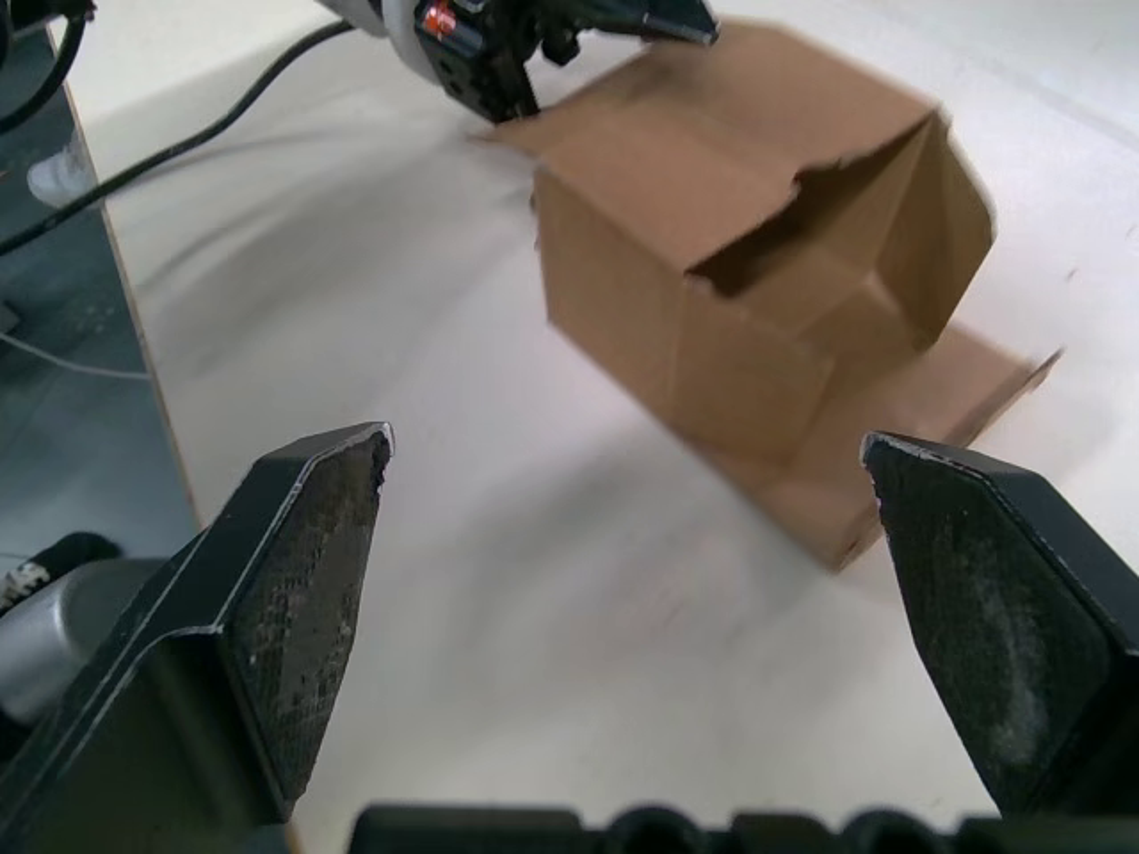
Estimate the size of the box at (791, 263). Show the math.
Real size ≈ 15.3 cm
Endpoints: (610, 75), (965, 442)
Size in the image = √((965 - 610)² + (442 - 75)²) = 511 px
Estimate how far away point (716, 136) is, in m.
0.197
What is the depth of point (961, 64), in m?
0.298
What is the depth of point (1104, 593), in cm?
6.1
